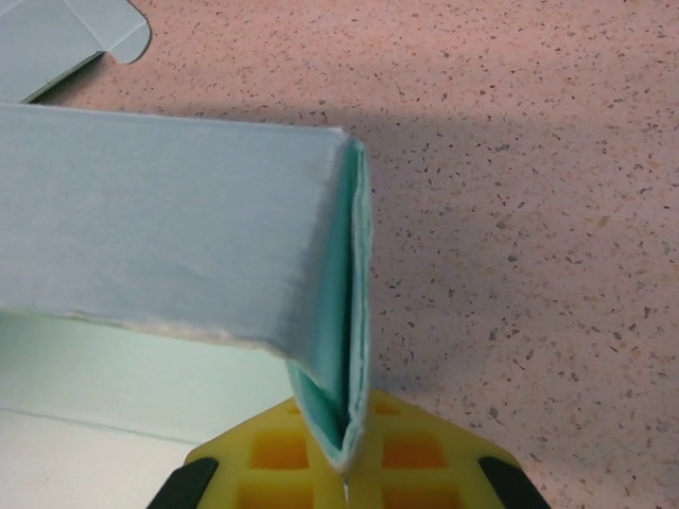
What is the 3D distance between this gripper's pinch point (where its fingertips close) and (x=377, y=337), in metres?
0.10

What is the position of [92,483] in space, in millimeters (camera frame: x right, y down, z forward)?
(-108, 98, 179)

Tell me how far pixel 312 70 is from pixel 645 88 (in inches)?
7.22

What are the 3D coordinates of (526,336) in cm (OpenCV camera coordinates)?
(7.8, 3.3, 17.4)

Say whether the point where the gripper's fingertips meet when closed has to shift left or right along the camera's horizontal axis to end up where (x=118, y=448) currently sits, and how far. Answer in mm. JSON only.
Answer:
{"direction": "left", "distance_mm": 98}

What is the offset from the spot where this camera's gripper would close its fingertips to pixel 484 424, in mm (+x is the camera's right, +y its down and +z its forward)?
(56, 32, 72)

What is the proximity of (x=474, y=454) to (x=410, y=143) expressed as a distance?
0.19 m

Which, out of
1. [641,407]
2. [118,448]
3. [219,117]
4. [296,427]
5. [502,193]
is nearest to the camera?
[296,427]

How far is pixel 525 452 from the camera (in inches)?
6.22

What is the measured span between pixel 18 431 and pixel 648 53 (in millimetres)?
361

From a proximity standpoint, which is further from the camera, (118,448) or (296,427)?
(118,448)

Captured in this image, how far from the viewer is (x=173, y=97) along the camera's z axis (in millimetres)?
284

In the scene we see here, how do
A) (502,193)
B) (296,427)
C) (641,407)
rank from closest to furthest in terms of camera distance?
(296,427) → (641,407) → (502,193)

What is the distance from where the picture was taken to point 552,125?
21.0 centimetres

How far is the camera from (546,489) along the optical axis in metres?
0.15

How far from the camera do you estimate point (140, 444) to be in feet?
0.58

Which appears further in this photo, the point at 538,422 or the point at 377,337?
the point at 377,337

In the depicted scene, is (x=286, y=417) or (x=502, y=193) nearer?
(x=286, y=417)

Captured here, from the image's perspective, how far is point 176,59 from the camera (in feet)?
0.98

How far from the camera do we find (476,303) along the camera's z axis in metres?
0.18

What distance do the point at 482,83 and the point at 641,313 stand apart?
0.466 feet

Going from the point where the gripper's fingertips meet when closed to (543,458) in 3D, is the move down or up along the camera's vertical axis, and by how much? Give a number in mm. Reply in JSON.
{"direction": "down", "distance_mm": 41}

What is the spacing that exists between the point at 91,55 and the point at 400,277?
30.1cm

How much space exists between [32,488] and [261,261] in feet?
0.65

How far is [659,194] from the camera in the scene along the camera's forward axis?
0.18 meters

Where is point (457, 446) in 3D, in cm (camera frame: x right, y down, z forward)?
(1.9, 3.0, 6.6)

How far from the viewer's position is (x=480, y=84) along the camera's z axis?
0.23 m
